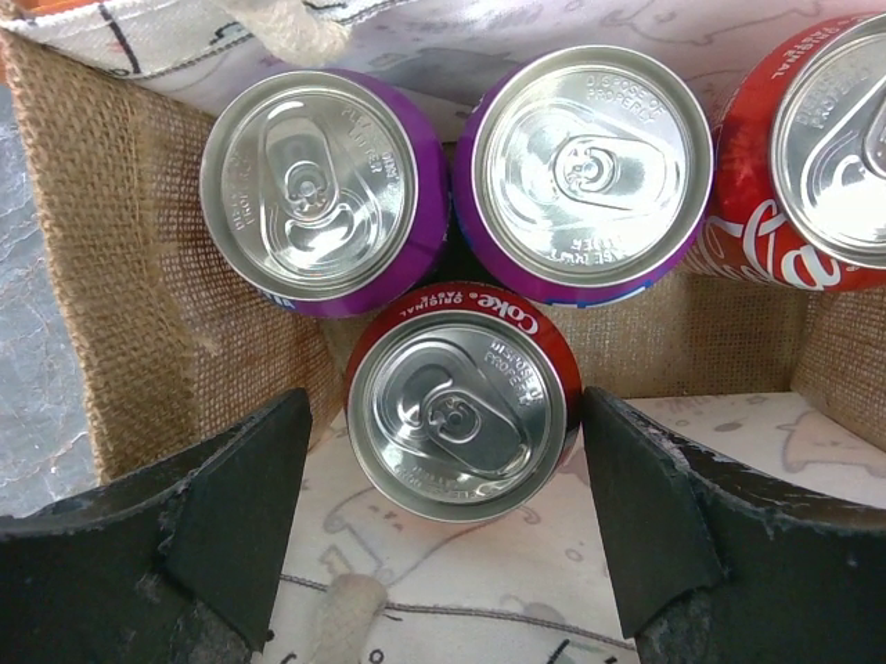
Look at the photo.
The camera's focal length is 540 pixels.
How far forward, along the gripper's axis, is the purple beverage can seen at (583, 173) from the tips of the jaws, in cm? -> About 2.5 centimetres.
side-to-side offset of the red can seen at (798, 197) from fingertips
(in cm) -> About 8.0 centimetres to the right.
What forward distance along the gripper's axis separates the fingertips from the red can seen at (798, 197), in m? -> Around 0.018 metres forward.
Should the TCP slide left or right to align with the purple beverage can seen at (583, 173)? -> The answer is right.
